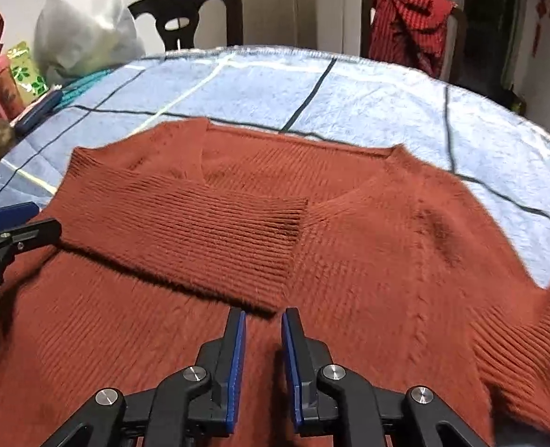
Taking depth into account, the point at (104, 186) and the point at (349, 319) are 0.22 metres apart.
The camera is separated from the point at (235, 43) by 0.65 metres.
In the real scene, the point at (235, 43) and the point at (199, 289) are separated by 0.72 metres, point to point.
Relative to the camera, the point at (199, 289) sits at a depth of 0.15 metres.
